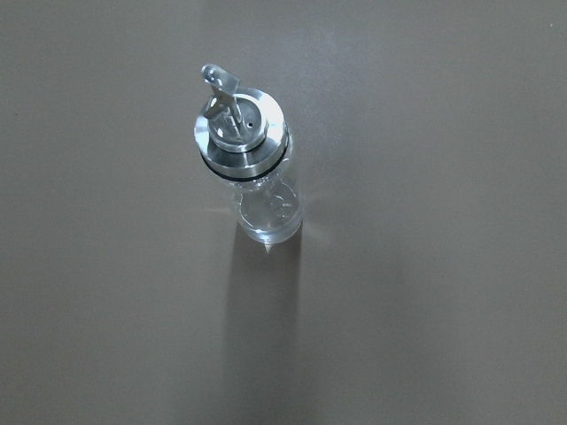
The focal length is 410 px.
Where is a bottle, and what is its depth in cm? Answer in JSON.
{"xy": [243, 136], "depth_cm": 22.0}
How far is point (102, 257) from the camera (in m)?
0.38
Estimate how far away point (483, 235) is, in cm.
36.9
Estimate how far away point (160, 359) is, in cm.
35.4
